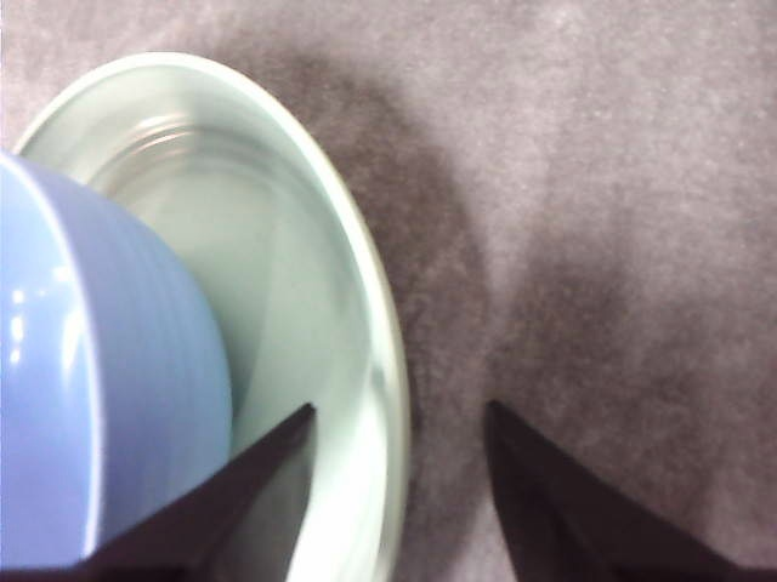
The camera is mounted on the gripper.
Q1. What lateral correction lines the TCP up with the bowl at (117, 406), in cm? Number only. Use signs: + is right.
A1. -5.2

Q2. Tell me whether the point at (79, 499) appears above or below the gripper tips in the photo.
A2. below

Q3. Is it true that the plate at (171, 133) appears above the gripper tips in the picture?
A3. yes

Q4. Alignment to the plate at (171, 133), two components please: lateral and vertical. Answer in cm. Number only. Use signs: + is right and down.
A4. (-7.4, -5.5)

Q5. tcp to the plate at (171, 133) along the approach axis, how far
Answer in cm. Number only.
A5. 7.9

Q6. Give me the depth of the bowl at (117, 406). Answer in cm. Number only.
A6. 10.0

